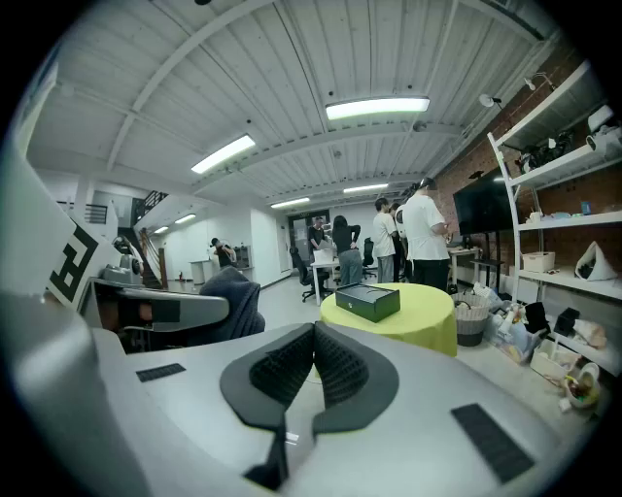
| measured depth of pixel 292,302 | 315 cm. |
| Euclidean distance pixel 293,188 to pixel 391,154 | 299 cm. |
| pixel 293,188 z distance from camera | 452 cm. |
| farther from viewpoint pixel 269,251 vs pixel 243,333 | Pixel 269,251. |
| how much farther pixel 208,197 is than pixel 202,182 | 77 cm. |
